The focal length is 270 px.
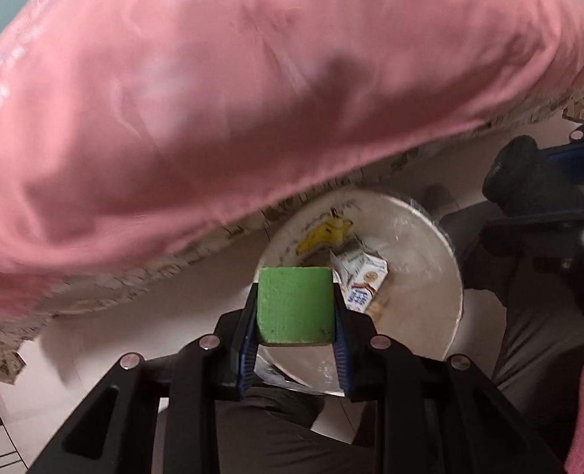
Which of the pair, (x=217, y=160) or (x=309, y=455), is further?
(x=309, y=455)

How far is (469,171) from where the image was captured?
54.1 centimetres

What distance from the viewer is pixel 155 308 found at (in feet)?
1.84

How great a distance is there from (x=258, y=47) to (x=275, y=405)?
289 mm

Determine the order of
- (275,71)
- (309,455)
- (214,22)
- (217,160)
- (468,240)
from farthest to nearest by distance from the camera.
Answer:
(468,240), (309,455), (217,160), (275,71), (214,22)

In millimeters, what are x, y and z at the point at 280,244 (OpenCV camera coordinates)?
(-14, 9, 320)

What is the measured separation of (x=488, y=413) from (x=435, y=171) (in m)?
0.61

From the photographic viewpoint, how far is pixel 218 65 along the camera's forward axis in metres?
0.10

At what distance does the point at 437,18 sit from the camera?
9.9cm

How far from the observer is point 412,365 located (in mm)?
62

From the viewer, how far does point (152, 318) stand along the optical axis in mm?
559

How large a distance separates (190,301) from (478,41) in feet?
2.08

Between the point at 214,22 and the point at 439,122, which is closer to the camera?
the point at 214,22

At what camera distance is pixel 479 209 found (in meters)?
0.35

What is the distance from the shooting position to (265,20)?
0.09 m

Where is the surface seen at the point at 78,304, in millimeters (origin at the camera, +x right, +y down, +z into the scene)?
(-267, 87, 248)

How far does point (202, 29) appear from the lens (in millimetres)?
89

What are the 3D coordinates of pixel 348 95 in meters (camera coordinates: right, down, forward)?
(0.032, -0.079, 0.134)

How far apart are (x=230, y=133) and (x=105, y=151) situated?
0.07 metres

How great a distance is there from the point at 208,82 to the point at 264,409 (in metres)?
0.27

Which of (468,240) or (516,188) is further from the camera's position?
(468,240)

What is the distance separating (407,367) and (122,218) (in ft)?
0.54

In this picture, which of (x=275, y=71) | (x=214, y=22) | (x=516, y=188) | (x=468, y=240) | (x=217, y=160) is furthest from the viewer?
(x=468, y=240)
